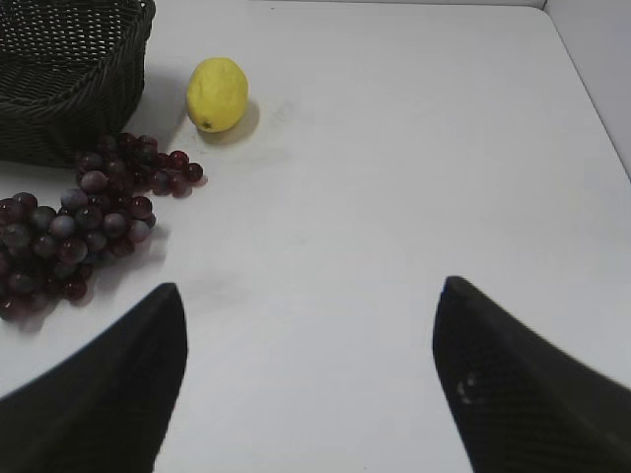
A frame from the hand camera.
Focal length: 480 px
Q: What's the distance from my viewpoint to point (x=236, y=449)?
1. 310 mm
2. 196 mm
A: 1. 310 mm
Q: Is it point (x=74, y=138) or point (x=311, y=344) that's closer to the camera?
1. point (x=74, y=138)
2. point (x=311, y=344)
A: 2. point (x=311, y=344)
Q: Quick one: depth of point (x=59, y=288)?
1. 95 mm
2. 364 mm
3. 186 mm
A: 2. 364 mm
